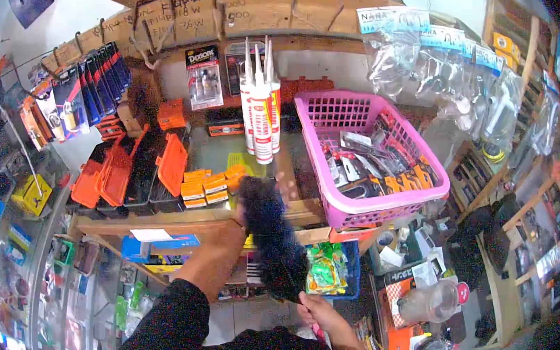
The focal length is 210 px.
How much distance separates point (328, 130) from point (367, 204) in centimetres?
36.8

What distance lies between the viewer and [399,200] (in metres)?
0.355

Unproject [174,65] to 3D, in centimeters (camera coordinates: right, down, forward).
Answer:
(-48.9, -52.1, 82.1)

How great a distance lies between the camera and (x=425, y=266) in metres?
0.697

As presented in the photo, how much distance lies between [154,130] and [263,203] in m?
0.403

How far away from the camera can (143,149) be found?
50.7cm

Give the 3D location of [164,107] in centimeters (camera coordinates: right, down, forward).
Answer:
(-36.0, -21.7, 57.9)

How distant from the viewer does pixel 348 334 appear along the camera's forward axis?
350 millimetres

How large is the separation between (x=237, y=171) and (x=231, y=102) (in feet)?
0.780

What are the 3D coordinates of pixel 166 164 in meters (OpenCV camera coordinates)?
(-0.239, -0.022, 0.404)

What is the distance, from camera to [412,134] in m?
0.500

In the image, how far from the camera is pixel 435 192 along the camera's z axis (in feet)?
1.216

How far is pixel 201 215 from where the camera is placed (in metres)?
0.500

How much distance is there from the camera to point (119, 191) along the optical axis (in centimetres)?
41.2

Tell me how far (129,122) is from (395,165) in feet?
2.593

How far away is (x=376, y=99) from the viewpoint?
61.9cm
